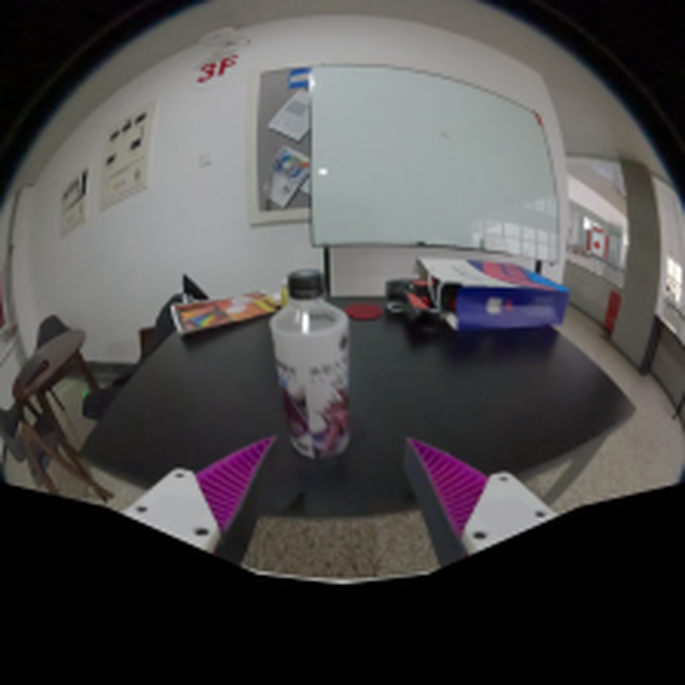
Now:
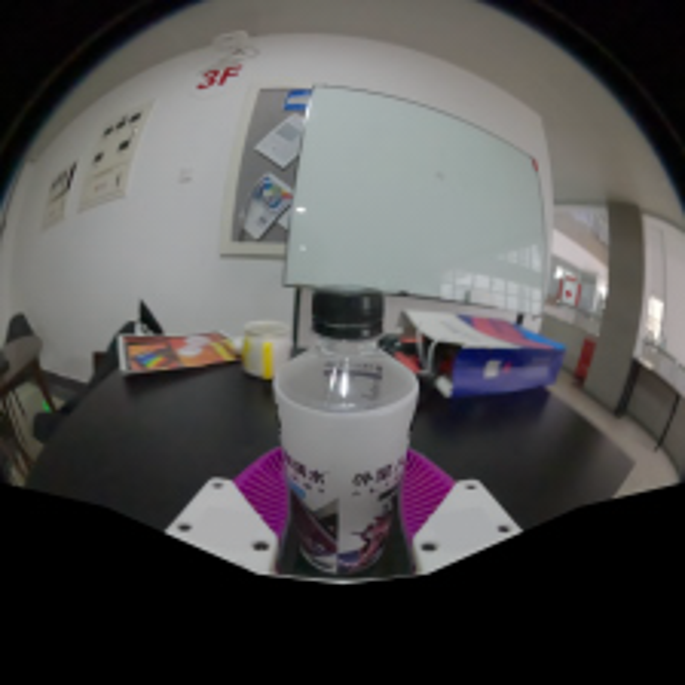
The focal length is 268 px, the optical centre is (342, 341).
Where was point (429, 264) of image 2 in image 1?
[443, 216]
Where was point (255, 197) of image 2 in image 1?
[276, 169]
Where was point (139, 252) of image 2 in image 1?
[171, 234]
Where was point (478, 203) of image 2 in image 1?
[485, 157]
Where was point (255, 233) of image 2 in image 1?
[281, 202]
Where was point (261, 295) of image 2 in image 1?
[293, 256]
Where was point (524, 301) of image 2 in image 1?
[540, 248]
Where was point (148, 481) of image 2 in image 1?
[211, 401]
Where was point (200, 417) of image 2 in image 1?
[250, 353]
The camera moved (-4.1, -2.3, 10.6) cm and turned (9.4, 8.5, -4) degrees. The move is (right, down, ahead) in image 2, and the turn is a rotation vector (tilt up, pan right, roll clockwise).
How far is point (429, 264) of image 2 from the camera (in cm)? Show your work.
Match in image 1: (443, 216)
Lens distortion: too large to triangulate
Depth ≈ 92.2 cm
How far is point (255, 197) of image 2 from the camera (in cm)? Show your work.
Match in image 1: (276, 169)
Lens distortion: too large to triangulate
Depth ≈ 111.8 cm
